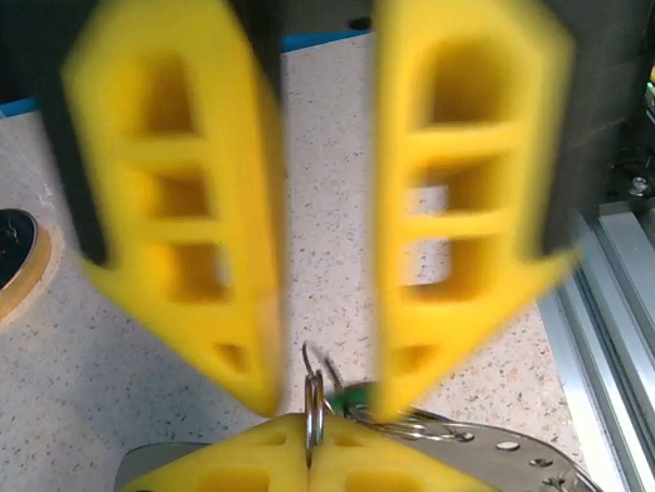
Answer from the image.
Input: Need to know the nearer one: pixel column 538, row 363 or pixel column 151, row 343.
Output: pixel column 538, row 363
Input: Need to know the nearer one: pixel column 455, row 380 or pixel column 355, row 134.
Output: pixel column 455, row 380
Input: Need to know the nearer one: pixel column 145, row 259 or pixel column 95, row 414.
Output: pixel column 145, row 259
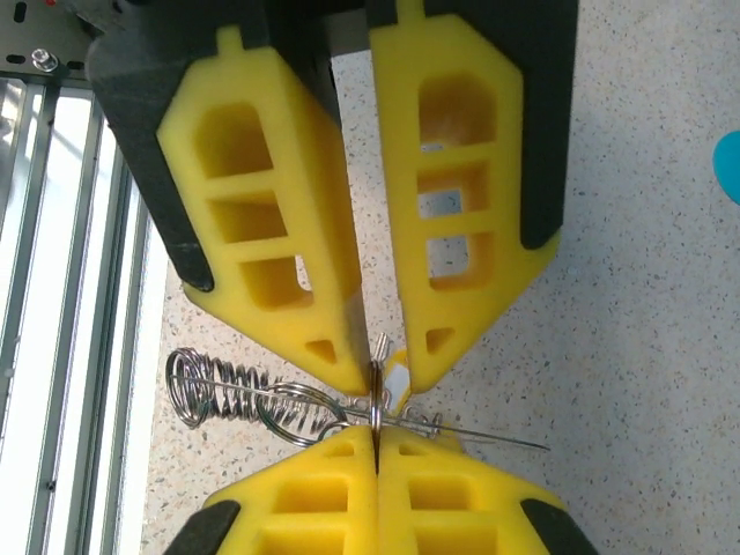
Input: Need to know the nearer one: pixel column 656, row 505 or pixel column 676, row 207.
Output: pixel column 656, row 505
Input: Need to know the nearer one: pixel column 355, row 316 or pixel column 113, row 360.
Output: pixel column 355, row 316
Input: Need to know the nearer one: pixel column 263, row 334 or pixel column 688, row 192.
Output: pixel column 263, row 334
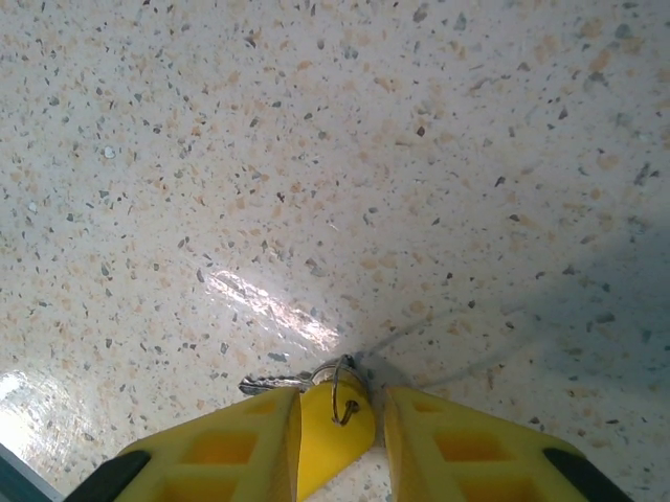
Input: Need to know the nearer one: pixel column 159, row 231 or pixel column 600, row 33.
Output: pixel column 600, row 33
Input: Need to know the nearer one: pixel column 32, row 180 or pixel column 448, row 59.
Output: pixel column 448, row 59
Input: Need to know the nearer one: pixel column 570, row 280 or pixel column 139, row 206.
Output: pixel column 570, row 280
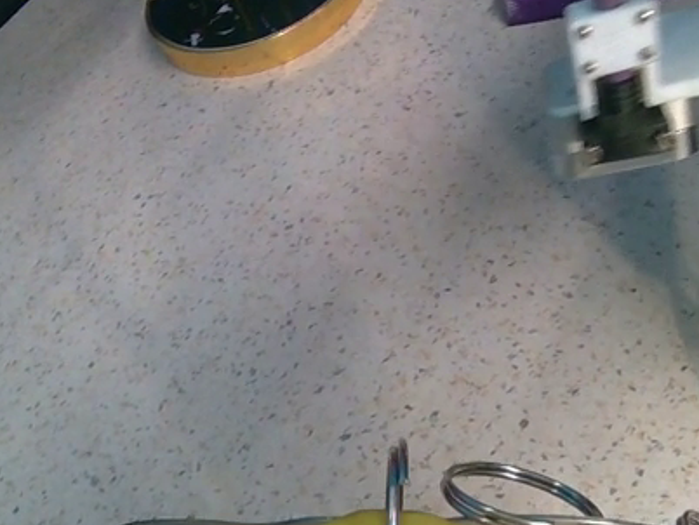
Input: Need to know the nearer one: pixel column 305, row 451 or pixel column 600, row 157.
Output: pixel column 600, row 157
